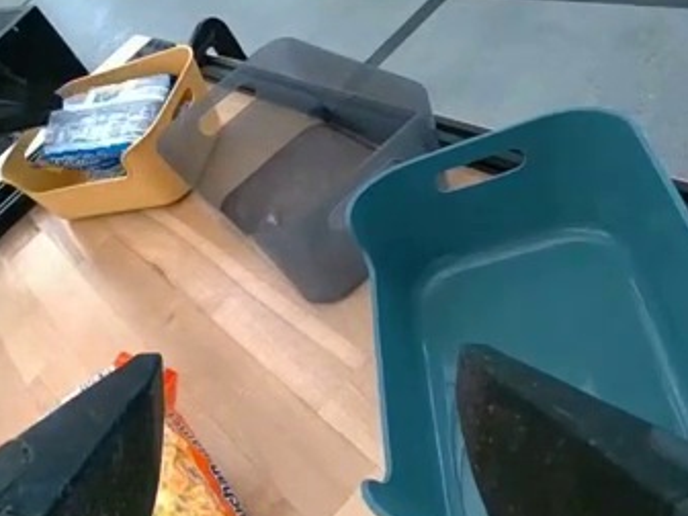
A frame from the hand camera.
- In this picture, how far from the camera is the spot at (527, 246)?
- Along the camera's viewing axis, the spot at (527, 246) is 40.9 cm out.
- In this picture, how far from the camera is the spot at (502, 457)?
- Along the camera's viewing axis, the spot at (502, 457) is 9.3 cm out.
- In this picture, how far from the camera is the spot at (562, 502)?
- Along the camera's viewing axis, the spot at (562, 502) is 8.0 cm out.
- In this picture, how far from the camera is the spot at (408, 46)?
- Along the camera's viewing axis, the spot at (408, 46) is 219.1 cm out.
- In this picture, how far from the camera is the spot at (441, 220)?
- Along the camera's viewing axis, the spot at (441, 220) is 39.8 cm out.
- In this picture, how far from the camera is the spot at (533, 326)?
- Along the camera's viewing axis, the spot at (533, 326) is 37.5 cm out.
